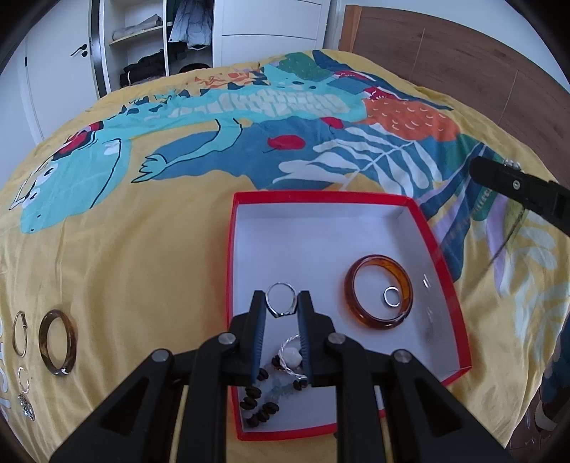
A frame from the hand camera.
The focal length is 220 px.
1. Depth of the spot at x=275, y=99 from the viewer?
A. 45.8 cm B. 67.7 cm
A
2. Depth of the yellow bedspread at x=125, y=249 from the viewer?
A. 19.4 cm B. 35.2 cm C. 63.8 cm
A
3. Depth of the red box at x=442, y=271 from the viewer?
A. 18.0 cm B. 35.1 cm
A
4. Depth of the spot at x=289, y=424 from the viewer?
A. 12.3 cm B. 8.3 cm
A
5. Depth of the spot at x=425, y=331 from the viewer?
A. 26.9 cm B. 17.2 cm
B
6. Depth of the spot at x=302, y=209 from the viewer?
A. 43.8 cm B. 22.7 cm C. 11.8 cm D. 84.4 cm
B
